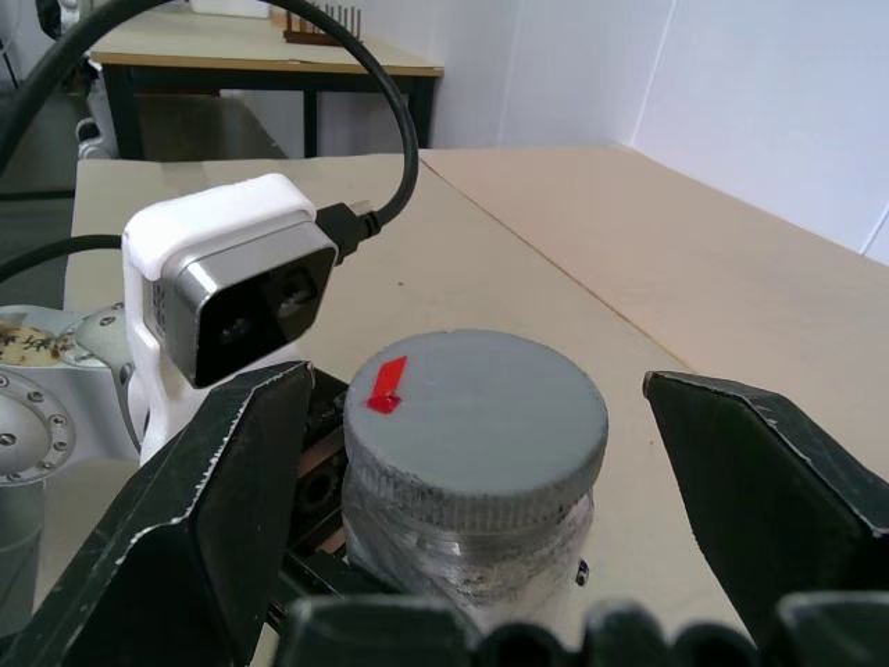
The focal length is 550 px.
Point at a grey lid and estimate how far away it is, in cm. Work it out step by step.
Location: (495, 434)
Edges: (344, 417), (604, 443)
Apparent size = √((604 - 344)² + (443 - 417)²) = 261 px
Physical size ≈ 4.5 cm
Depth = focal length × physical size / apparent size = 550 × 4.5 / 261 = 9.5 cm
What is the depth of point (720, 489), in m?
0.08
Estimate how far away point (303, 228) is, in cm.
14.0
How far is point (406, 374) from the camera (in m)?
0.10
